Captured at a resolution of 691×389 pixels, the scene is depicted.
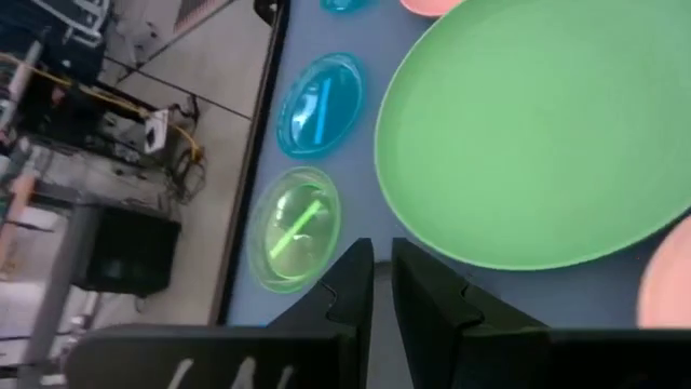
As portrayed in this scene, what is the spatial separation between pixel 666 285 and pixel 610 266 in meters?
0.03

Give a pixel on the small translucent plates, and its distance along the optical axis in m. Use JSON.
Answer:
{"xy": [294, 226], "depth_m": 0.450}

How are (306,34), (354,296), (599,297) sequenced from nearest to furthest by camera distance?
(354,296) → (599,297) → (306,34)

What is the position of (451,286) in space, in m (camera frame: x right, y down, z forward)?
(0.021, 0.018, 0.072)

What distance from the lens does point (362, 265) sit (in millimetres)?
84

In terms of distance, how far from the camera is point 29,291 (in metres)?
2.43

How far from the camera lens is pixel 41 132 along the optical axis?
2362 mm

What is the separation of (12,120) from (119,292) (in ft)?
4.19

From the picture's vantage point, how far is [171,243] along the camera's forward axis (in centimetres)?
240.9

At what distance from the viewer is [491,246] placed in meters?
0.27

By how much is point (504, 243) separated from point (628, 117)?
0.13 meters

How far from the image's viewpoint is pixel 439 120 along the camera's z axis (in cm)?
35.1

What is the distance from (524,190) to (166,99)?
3566 millimetres

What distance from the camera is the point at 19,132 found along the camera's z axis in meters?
2.28

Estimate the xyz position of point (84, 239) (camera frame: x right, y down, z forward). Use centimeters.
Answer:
(-157.4, 24.5, 206.5)

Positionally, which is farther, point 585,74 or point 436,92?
point 436,92

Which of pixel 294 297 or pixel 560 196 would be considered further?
pixel 294 297

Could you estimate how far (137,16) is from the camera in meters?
4.28
